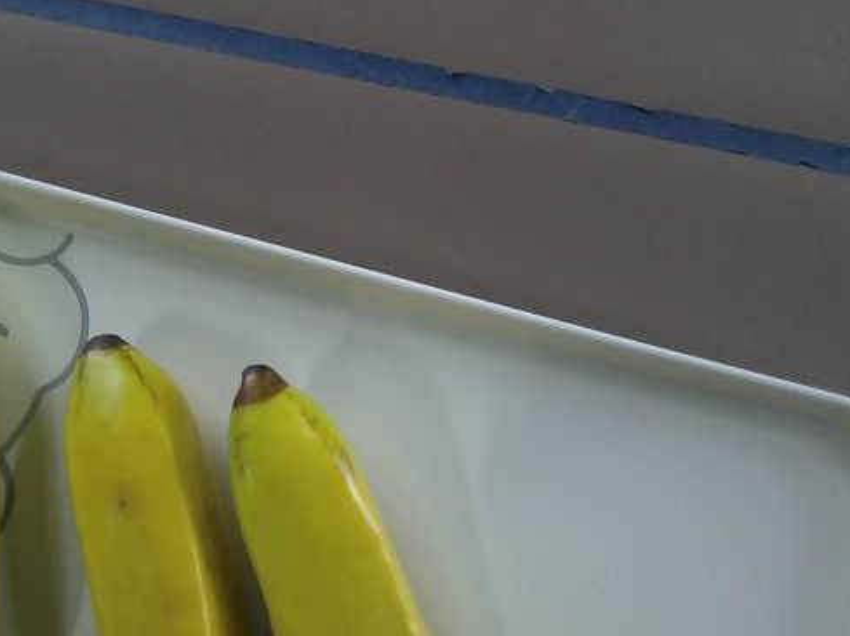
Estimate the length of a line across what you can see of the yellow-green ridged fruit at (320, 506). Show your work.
Actual size ≈ 3.3 cm
Opposite edges: (243, 538), (368, 488)
Size in pixels = sqrt((368 - 243)^2 + (538 - 488)^2) = 135 px
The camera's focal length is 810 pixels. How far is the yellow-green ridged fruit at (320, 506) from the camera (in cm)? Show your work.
Distance = focal length * actual size / size in pixels = 810 * 3.3 / 135 = 19.8 cm
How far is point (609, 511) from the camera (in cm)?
23.4
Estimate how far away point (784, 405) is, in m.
0.237
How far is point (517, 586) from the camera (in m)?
0.230
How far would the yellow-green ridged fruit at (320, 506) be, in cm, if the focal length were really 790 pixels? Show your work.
Distance = focal length * actual size / size in pixels = 790 * 3.3 / 135 = 19.3 cm
